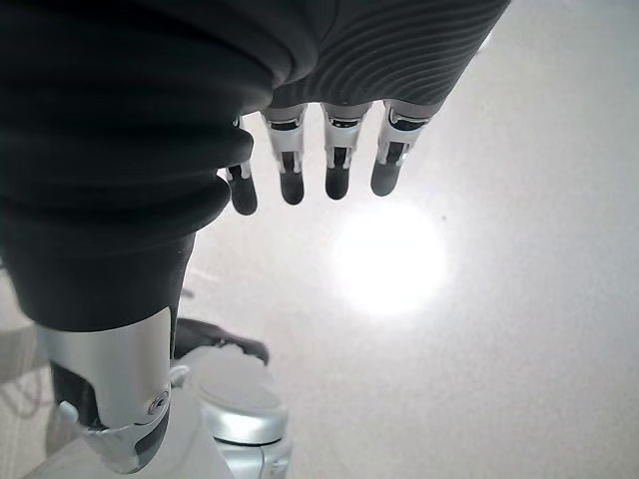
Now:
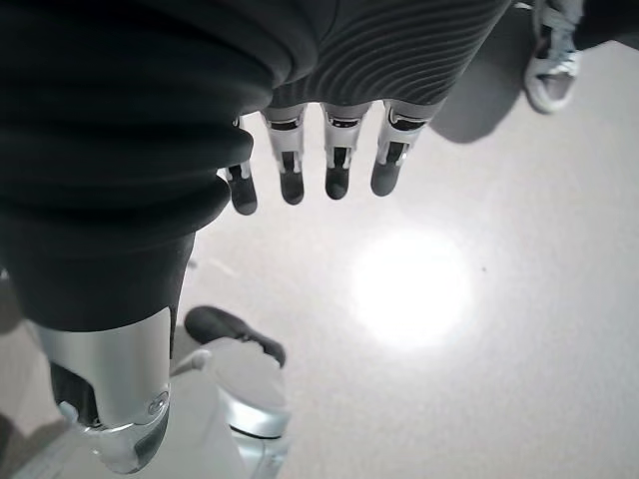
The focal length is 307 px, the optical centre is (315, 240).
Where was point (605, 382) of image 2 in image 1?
[579, 298]
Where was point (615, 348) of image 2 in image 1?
[581, 264]
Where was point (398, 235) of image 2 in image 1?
[355, 203]
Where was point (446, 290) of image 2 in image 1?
[413, 247]
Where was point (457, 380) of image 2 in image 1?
[442, 330]
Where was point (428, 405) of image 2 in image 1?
[420, 361]
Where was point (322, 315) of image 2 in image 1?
[298, 300]
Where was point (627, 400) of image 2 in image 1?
[603, 310]
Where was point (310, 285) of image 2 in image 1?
[278, 274]
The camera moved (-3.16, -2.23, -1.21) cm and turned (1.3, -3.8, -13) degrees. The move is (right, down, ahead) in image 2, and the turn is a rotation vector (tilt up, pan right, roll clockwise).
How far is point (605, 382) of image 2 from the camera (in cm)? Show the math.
In image 1: (579, 298)
Lens distortion: small
Without the rotation = (579, 298) rotated by (-1.3, 3.8, 13) degrees = (596, 373)
Shift in x = 596 − 605 = -9 px, too small to triangulate
Depth ≈ 55.2 cm
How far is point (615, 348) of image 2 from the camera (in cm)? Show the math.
In image 1: (581, 264)
Lens distortion: small
Without the rotation = (581, 264) rotated by (-1.3, 3.8, 13) degrees = (606, 338)
Shift in y = 338 − 348 = -10 px
Pixels from centre = 338 − 240 = 98 px
Depth = (focal length × move down − pixels from centre × move ahead) / shift = (307 × (-2.23) − 98 × (-1.21)) / (-10) = (-684.61 − (-118.58)) / (-10) = -566.03 / (-10) = 56.6 cm
